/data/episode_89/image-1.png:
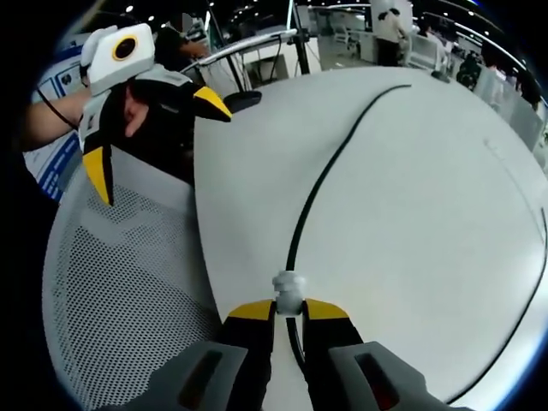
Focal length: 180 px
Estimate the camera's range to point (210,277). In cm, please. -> about 16.9 cm
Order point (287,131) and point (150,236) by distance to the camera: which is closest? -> point (150,236)
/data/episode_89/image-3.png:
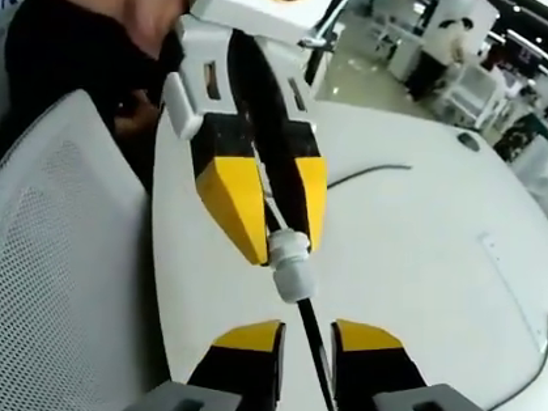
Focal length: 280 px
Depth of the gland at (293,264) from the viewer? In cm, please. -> about 11.9 cm
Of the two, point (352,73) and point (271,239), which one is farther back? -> point (352,73)
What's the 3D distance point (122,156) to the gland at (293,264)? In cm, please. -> about 28.9 cm
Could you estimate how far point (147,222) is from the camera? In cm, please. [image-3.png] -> about 33.2 cm
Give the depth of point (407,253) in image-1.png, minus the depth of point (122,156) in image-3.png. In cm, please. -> -16.8 cm
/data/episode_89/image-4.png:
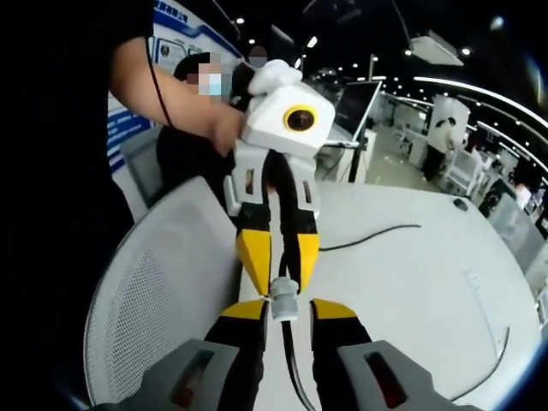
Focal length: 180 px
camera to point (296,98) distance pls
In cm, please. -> about 11.2 cm
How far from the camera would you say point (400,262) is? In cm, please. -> about 33.6 cm
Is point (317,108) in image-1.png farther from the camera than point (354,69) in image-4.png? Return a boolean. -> false
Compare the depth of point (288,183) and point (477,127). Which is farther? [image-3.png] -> point (477,127)
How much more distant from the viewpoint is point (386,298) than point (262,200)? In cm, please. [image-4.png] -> about 13.0 cm
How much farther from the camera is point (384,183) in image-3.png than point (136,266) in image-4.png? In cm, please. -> 32.0 cm
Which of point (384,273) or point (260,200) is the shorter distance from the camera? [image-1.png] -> point (384,273)
